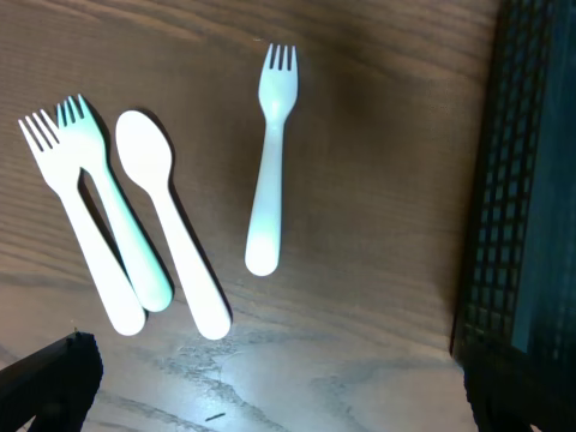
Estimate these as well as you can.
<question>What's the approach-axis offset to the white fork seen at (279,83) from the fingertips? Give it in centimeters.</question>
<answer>20 cm</answer>
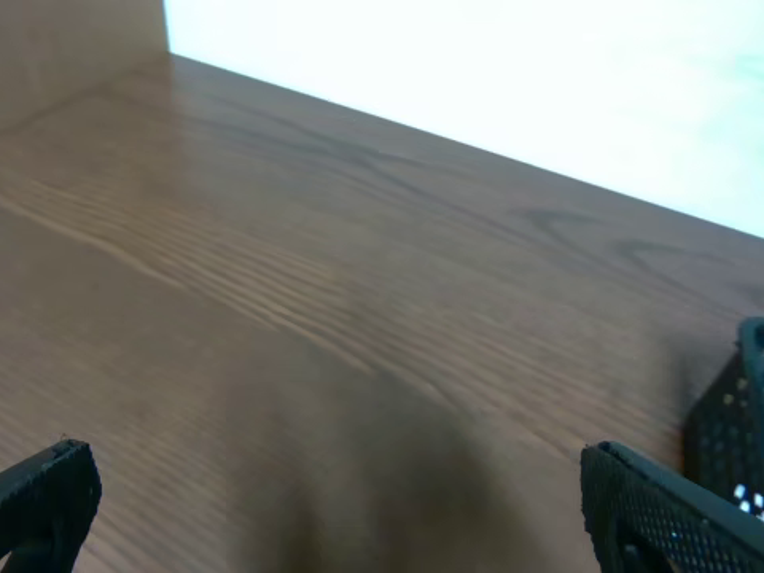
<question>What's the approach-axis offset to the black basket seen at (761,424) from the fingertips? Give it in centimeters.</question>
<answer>14 cm</answer>
